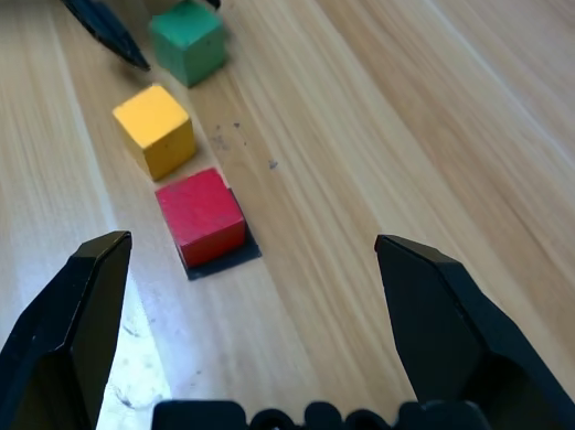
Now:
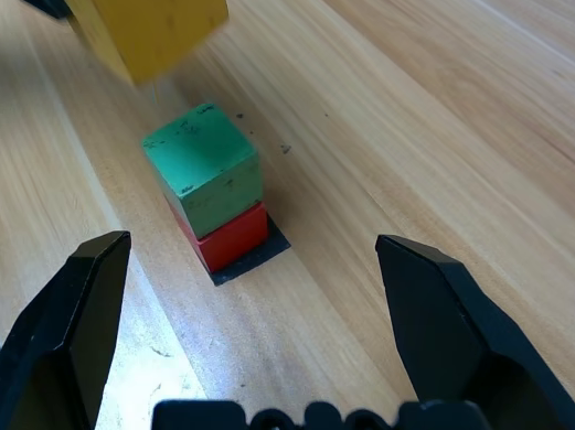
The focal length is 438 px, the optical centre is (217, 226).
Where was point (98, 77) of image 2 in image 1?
[111, 61]
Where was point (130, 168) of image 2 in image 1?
[128, 157]
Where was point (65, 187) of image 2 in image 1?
[65, 165]
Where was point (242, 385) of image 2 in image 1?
[198, 371]
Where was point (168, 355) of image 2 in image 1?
[137, 335]
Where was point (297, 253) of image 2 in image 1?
[266, 263]
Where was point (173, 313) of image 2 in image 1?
[148, 299]
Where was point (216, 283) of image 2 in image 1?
[190, 279]
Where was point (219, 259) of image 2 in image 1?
[196, 258]
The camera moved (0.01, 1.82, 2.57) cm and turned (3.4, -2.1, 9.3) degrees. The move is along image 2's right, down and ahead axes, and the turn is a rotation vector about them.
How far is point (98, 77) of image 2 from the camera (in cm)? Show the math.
Same point in image 1: (111, 61)
Lens distortion: small
Without the rotation = (111, 61) rotated by (-3.4, 2.1, -9.3) degrees = (107, 109)
Disparity in y = 109 - 77 = 32 px
Pixels from centre = 109 - 226 = -117 px
Depth = (focal length · move down - pixels from centre · move ahead) / disparity = (438 · 1.82 - (-117) · 2.57) / 32 = (797.16 - (-300.69)) / 32 = 1097.85 / 32 = 34.3 cm
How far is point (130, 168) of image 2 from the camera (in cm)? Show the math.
Same point in image 1: (128, 157)
Lens distortion: small
Without the rotation = (128, 157) rotated by (-3.4, 2.1, -9.3) degrees = (137, 197)
Disparity in y = 197 - 168 = 29 px
Pixels from centre = 197 - 226 = -29 px
Depth = (focal length · move down - pixels from centre · move ahead) / disparity = (438 · 1.82 - (-29) · 2.57) / 29 = (797.16 - (-74.53)) / 29 = 871.69 / 29 = 30.1 cm
